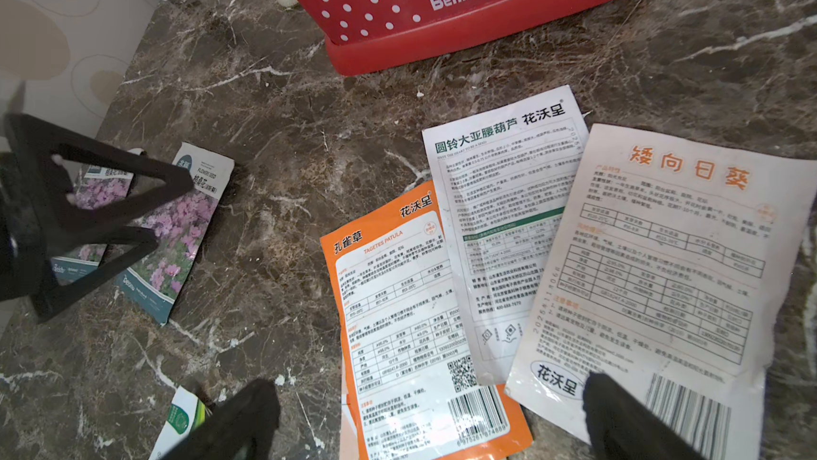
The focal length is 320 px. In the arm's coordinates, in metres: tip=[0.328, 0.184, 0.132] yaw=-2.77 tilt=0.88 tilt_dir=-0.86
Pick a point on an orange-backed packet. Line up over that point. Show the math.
Orange-backed packet: at (408, 322)
Where the gripper would land: (499, 366)
Offset right in the picture ≈ -0.059 m
Offset up in the picture ≈ 0.023 m
Picture right, in the arm's axes = (cos(yaw), sin(yaw)) = (cos(-2.77), sin(-2.77)) = (-0.932, -0.363)
Picture up, in the arm's axes = (-sin(yaw), cos(yaw)) = (0.363, -0.932)
Move = offset right × picture right + offset up × picture up = -0.059 × (-0.932, -0.363) + 0.023 × (0.363, -0.932) = (0.063, 0.000) m
Target = tip + move = (0.328, 0.184) + (0.063, 0.000) = (0.391, 0.184) m
Length of the move = √(0.063² + 0.000²) = 0.063 m
Lined up before moving (within 0.02 m)? 0.063 ≥ 0.02, so no
